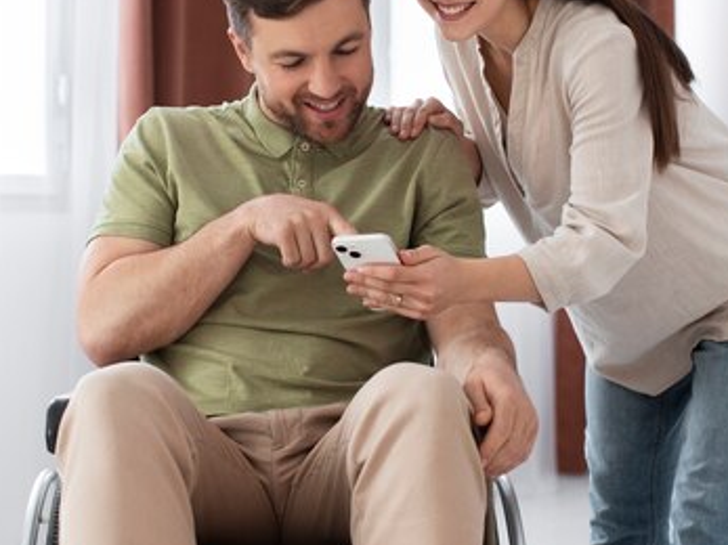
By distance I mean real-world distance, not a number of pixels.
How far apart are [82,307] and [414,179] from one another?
0.39 metres

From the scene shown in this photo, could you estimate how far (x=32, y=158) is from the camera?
3.53 metres

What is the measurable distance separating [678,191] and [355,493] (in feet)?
1.89

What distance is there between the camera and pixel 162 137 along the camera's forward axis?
1.90 metres

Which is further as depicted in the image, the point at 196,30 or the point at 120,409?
the point at 196,30

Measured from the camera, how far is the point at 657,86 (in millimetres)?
1804

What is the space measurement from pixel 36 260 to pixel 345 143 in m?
1.75

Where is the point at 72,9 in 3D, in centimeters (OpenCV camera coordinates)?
(-62, -56, 356)

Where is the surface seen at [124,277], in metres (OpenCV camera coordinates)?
(-0.25, 0.01, 1.78)

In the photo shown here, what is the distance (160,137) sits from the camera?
191 centimetres

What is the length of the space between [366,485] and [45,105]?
2.18 meters

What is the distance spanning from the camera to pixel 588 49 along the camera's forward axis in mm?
1776

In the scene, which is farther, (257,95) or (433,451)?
(257,95)

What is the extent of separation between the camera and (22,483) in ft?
11.6

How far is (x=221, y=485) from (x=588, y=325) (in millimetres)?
565

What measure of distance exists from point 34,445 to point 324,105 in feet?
6.22

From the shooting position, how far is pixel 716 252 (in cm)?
189

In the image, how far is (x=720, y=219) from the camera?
1.91 m

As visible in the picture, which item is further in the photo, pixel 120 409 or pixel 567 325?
pixel 567 325

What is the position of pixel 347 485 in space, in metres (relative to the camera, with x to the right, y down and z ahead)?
(-0.02, 0.21, 1.64)

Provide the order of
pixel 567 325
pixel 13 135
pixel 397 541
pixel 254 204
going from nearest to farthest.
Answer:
1. pixel 397 541
2. pixel 254 204
3. pixel 13 135
4. pixel 567 325

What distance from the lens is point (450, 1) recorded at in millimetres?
1808

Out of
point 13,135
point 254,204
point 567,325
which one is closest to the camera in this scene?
point 254,204
